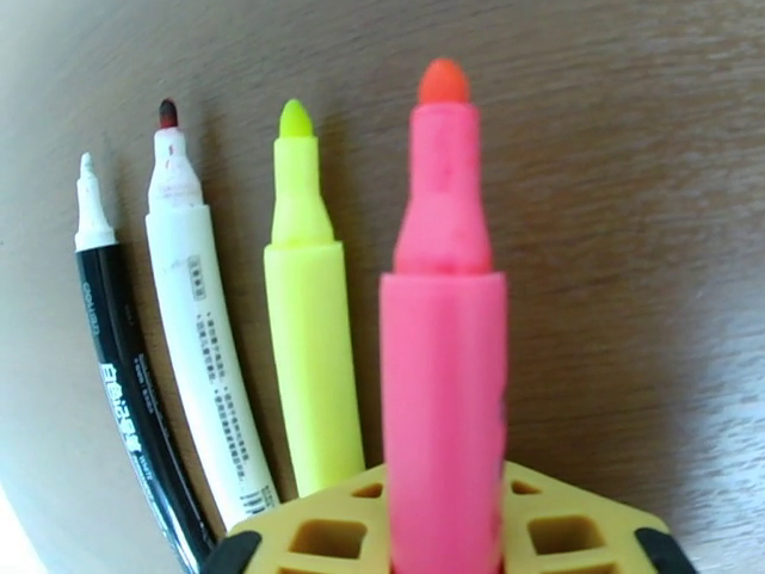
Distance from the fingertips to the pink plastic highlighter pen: 57 millimeters.
